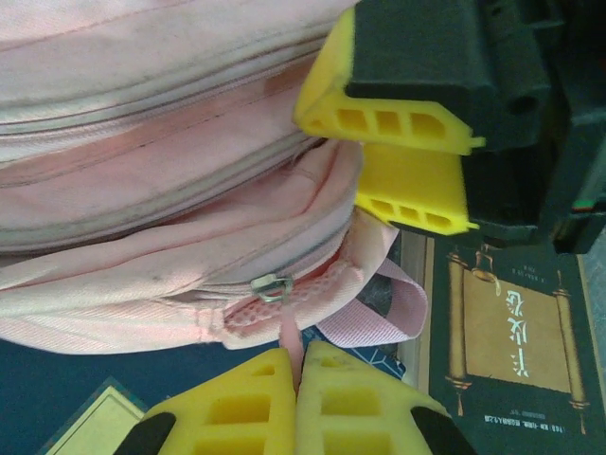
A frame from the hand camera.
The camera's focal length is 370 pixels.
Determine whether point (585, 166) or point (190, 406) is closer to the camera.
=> point (190, 406)
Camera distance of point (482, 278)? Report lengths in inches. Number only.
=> 8.6
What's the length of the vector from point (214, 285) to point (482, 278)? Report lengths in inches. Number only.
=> 6.6
